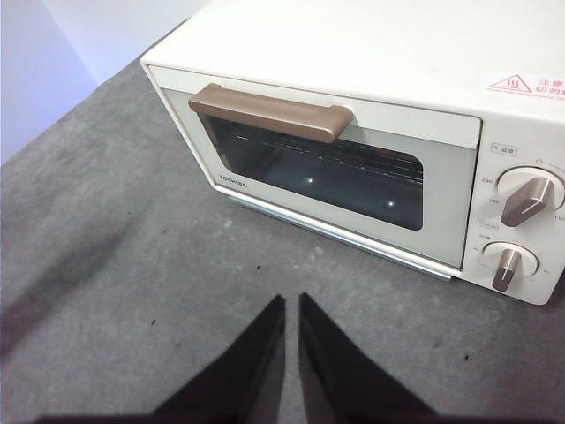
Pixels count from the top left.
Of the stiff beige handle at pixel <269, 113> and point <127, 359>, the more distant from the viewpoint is point <127, 359>.
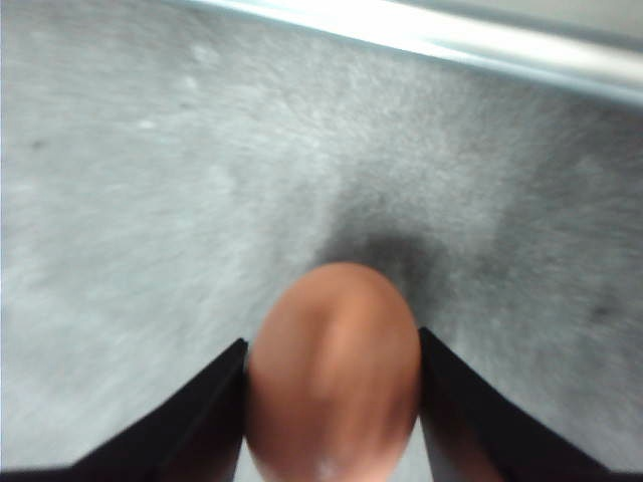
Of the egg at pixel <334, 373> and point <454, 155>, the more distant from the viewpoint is point <454, 155>.
